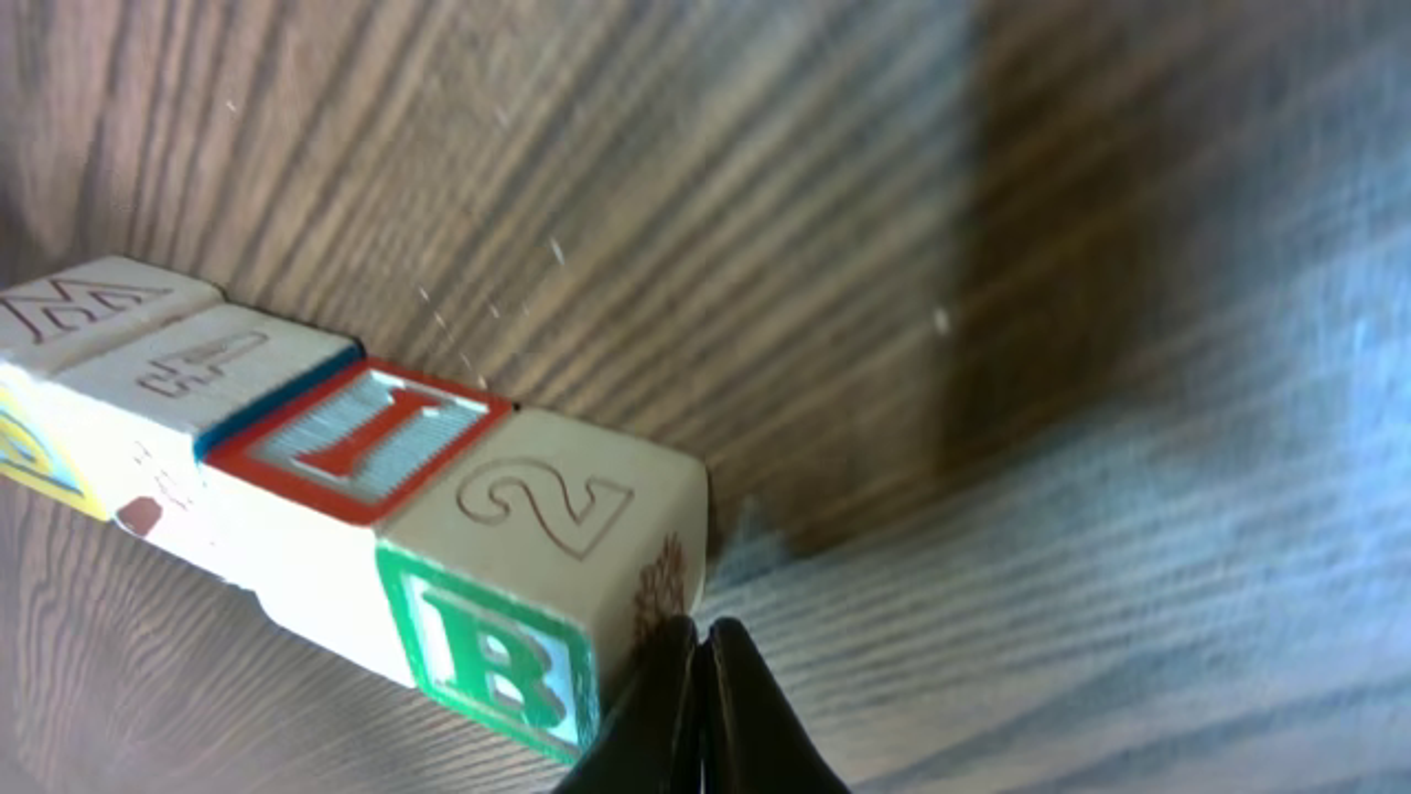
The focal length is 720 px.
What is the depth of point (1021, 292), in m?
0.069
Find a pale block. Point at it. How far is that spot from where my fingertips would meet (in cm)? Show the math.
Where the fingertips would meet: pixel (697, 657), depth ≈ 9.5 cm
Pale block: pixel (155, 400), depth ≈ 9.7 cm
Ahead = object depth - fingertip depth = 9.7 - 9.5 = 0.2 cm
Right of the fingertips ≈ -7.4 cm
Down from the fingertips ≈ -3.4 cm
Total distance = sqrt(ahead^2 + right^2 + down^2) = sqrt(0.2^2 + (-7.4)^2 + (-3.4)^2) = 8.1 cm
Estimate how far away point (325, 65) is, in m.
0.090
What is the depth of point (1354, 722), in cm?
7.7
